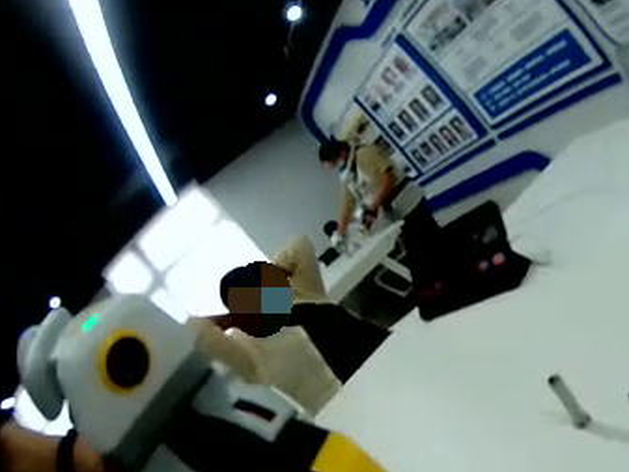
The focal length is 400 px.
1. Please tell me whether the spot at pixel (467, 10) or the spot at pixel (116, 263) is farther from the camera.
spot at pixel (116, 263)
2. Of the spot at pixel (131, 256) and the spot at pixel (452, 105), is the latter farther from the camera?
No
3. How far off is the spot at pixel (208, 198) from whoever took this picture, in cm? A rough figure will do. Digits only.
470
4. the depth at the spot at pixel (620, 385), in cm? A rough figure will do. Digits only.
23
5. what depth is the spot at pixel (394, 142) at
Report lengths in cm. A rough figure will do. Digits only.
378
